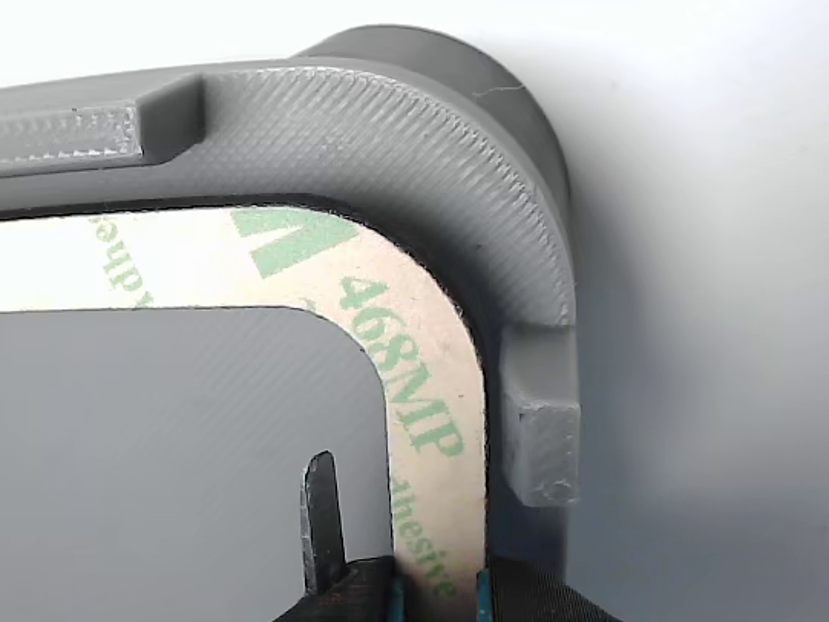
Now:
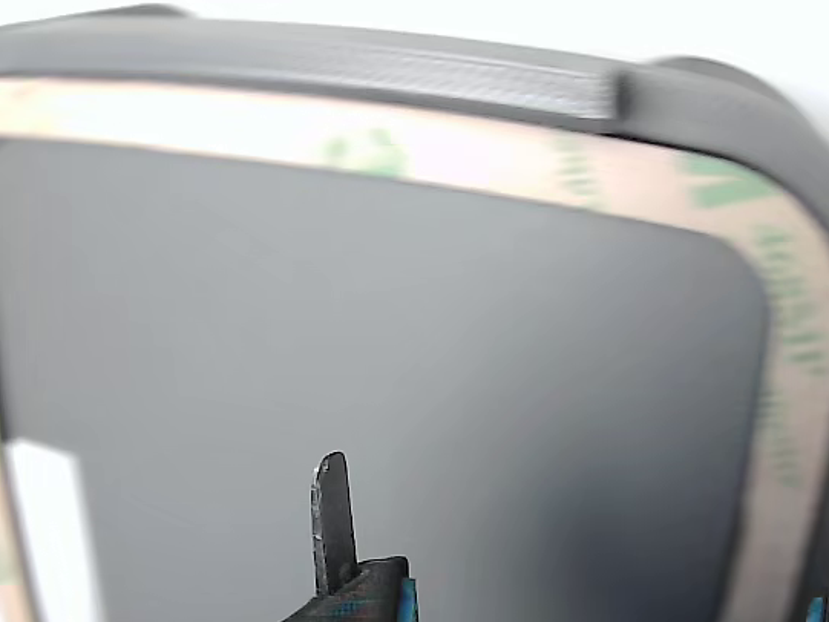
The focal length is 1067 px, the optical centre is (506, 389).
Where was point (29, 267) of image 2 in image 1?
out of view
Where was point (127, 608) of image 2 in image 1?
out of view
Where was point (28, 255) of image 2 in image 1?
out of view
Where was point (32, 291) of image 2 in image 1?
out of view
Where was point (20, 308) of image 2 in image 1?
out of view
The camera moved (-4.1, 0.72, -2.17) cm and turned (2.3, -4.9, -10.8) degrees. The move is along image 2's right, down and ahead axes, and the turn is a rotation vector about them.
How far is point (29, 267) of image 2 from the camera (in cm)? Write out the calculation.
Same point in image 1: out of view, so can't triangulate
Depth ≈ 16.8 cm
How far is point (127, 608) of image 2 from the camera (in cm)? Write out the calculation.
Same point in image 1: out of view, so can't triangulate
Depth ≈ 20.2 cm
